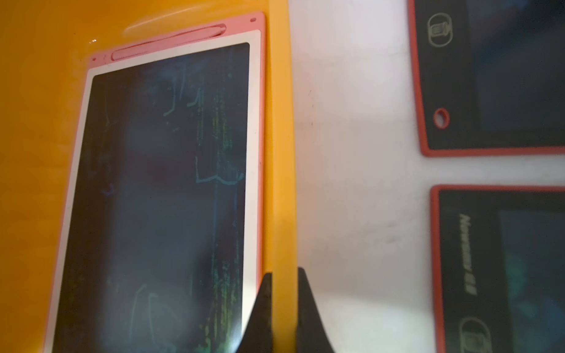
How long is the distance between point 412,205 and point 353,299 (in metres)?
0.061

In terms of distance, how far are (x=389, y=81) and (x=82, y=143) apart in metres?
0.243

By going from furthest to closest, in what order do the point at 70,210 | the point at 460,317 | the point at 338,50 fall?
the point at 70,210
the point at 338,50
the point at 460,317

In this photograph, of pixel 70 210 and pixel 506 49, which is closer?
pixel 506 49

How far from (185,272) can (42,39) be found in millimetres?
209

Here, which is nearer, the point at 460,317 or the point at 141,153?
the point at 460,317

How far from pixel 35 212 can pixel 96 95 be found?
9.9 cm

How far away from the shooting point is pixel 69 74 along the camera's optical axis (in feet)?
0.573

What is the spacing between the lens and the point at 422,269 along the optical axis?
0.379 feet

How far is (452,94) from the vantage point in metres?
0.120

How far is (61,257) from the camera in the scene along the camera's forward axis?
160 mm

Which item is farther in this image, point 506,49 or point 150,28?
point 150,28

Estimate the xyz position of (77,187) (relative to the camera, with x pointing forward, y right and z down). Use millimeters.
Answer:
(166, -169, 9)

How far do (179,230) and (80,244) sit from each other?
0.090m

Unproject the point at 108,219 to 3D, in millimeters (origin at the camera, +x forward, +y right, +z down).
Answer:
(154, -132, 31)

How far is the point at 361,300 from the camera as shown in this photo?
0.397ft

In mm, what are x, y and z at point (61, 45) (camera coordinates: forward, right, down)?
(169, -190, -105)

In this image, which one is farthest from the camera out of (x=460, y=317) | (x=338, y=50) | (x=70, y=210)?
(x=70, y=210)

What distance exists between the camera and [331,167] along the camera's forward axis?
0.134 metres

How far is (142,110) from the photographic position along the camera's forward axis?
0.522 feet

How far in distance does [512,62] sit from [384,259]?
124 millimetres

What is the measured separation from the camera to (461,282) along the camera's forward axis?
0.360 feet

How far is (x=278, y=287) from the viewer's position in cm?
6.3
